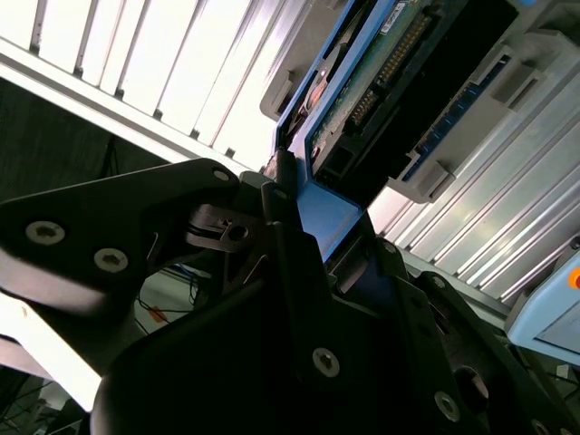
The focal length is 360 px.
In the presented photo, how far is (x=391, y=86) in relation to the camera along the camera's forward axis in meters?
0.12

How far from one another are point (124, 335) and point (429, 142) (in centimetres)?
32.9

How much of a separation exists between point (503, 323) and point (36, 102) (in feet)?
4.56

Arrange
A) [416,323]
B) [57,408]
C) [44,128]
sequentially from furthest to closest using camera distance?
1. [57,408]
2. [44,128]
3. [416,323]

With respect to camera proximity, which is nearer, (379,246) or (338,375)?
(338,375)

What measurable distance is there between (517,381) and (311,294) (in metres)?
0.06

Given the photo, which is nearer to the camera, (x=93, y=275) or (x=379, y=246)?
(x=93, y=275)

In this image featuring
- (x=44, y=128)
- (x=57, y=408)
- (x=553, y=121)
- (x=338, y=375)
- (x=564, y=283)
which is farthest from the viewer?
(x=57, y=408)

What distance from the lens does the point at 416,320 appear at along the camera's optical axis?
0.09 m

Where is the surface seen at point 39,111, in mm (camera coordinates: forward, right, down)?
(1159, -816, -342)

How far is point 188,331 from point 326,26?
0.30m

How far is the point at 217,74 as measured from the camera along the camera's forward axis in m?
0.33

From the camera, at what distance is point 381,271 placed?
111 mm

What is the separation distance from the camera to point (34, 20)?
312 mm

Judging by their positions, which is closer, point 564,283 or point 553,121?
point 553,121

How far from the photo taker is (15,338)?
0.07 meters

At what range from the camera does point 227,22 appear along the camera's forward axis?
1.016 ft

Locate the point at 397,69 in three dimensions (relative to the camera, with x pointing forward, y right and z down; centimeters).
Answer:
(12.3, 3.7, -5.0)

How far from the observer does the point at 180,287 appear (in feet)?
4.51

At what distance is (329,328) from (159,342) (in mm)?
33

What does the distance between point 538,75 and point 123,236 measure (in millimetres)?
354

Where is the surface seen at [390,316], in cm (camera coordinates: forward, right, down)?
(9.2, 2.6, 2.6)

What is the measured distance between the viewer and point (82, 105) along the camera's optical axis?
347 mm
